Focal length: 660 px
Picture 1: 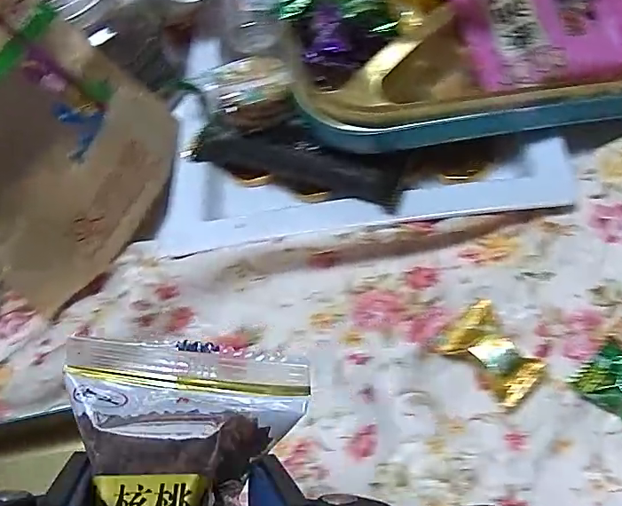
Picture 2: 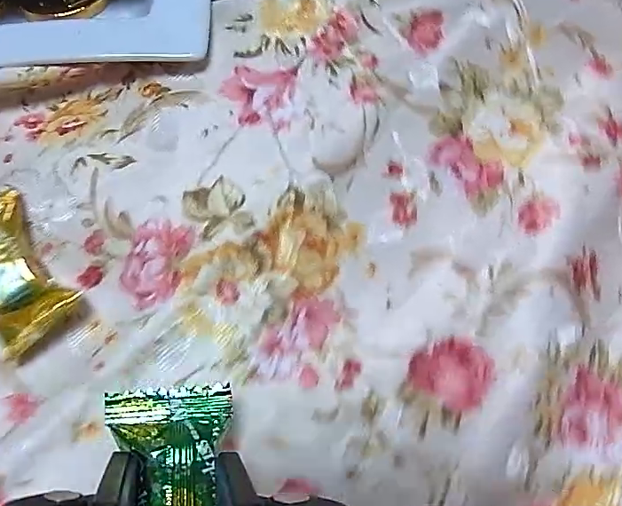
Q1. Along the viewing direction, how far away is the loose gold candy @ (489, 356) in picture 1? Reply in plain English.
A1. The picture puts the loose gold candy @ (489, 356) in picture 1 at a depth of 11.6 inches.

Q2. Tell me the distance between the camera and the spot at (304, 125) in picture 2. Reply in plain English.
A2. Along the camera's viewing axis, the spot at (304, 125) in picture 2 is 8.1 inches out.

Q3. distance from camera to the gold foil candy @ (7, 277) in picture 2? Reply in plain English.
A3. Seen from the camera, the gold foil candy @ (7, 277) in picture 2 lies at a depth of 7.0 inches.

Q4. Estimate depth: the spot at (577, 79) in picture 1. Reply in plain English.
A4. The spot at (577, 79) in picture 1 is at a depth of 12.6 inches.

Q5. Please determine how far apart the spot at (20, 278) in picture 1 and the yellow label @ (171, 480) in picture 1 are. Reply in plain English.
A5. The spot at (20, 278) in picture 1 and the yellow label @ (171, 480) in picture 1 sit about 11.2 inches from each other.

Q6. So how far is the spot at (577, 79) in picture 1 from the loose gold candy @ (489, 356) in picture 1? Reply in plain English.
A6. The estimated distance from the loose gold candy @ (489, 356) in picture 1 to the spot at (577, 79) in picture 1 is 6.0 inches.

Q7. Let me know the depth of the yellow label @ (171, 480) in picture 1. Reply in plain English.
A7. The estimated depth of the yellow label @ (171, 480) in picture 1 from the camera is 4.2 inches.

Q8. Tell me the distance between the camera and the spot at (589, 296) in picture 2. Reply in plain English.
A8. The z-distance from the camera to the spot at (589, 296) in picture 2 is 7.6 inches.

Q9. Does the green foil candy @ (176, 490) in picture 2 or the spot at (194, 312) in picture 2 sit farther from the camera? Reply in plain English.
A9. Between the green foil candy @ (176, 490) in picture 2 and the spot at (194, 312) in picture 2, the object deeper in the scene is the spot at (194, 312) in picture 2.

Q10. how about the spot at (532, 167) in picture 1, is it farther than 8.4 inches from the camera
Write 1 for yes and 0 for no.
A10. 1

